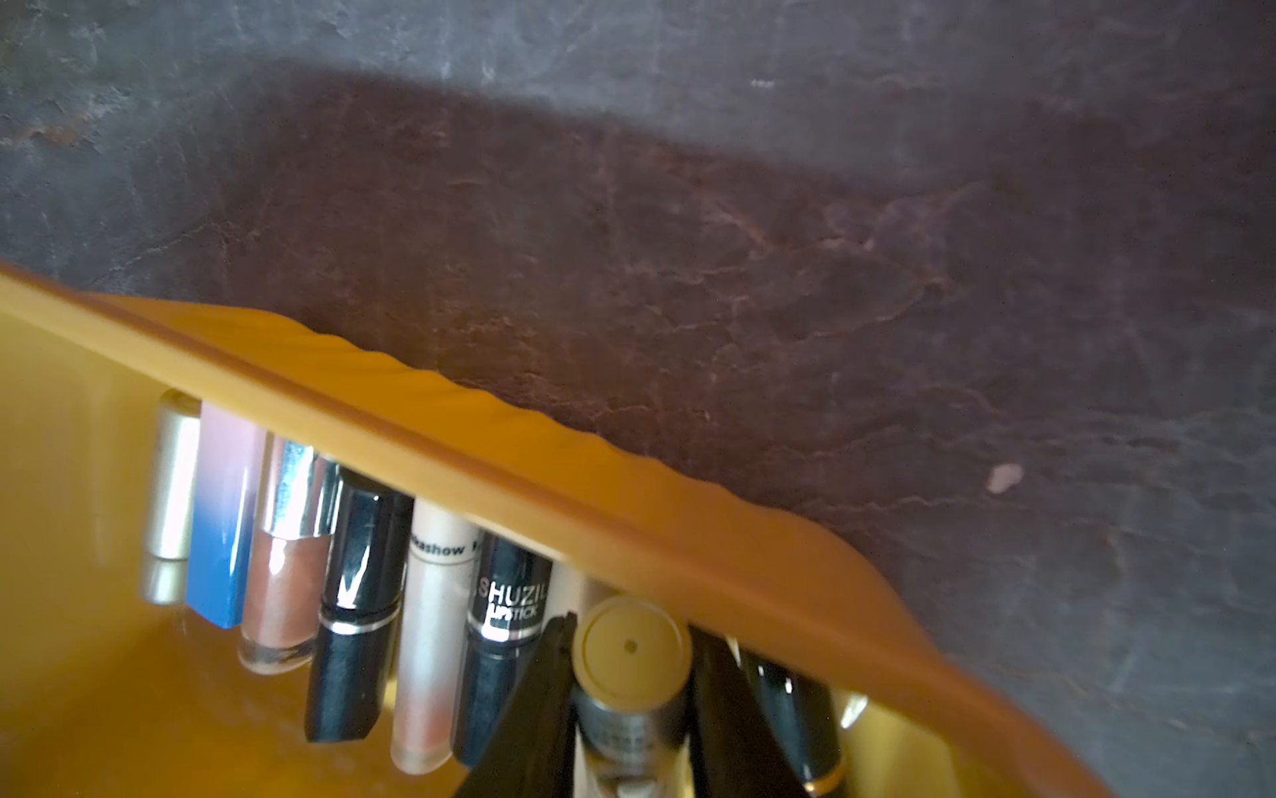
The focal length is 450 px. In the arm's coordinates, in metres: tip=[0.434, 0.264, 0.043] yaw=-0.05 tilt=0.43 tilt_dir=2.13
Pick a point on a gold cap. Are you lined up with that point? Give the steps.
Gold cap: at (630, 648)
Going straight down, the gripper lands at: (632, 645)
Offset right in the image ≈ 0.004 m
Offset up in the image ≈ 0.012 m
Image right, in the arm's axes = (cos(yaw), sin(yaw)) = (cos(-0.05), sin(-0.05)) = (0.999, -0.050)
Image up, in the arm's axes = (-sin(yaw), cos(yaw)) = (0.050, 0.999)
Move = offset right × image right + offset up × image up = 0.004 × (0.999, -0.050) + 0.012 × (0.050, 0.999) = (0.005, 0.012) m
Goal = tip + move = (0.434, 0.264) + (0.005, 0.012) = (0.439, 0.276) m
Distance to move = √(0.005² + 0.012²) = 0.013 m
Lined up (within 0.02 m)? 0.013 < 0.02, so yes
